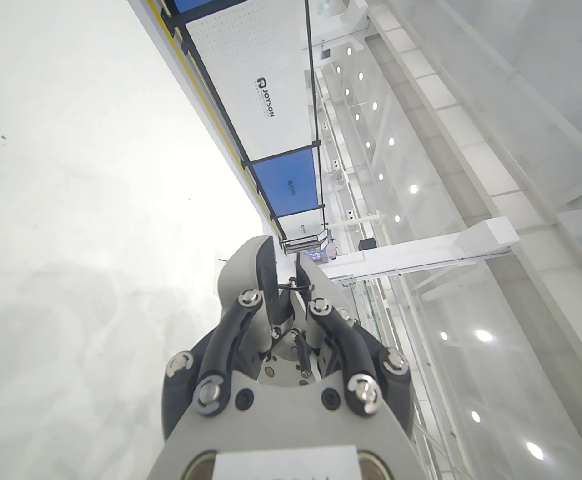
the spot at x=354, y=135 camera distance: 19 feet
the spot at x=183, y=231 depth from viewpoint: 1 foot
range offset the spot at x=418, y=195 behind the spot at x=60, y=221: 13 feet
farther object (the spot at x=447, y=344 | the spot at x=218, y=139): The spot at x=447, y=344
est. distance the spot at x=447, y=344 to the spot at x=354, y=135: 18 feet
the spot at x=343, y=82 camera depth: 18 feet
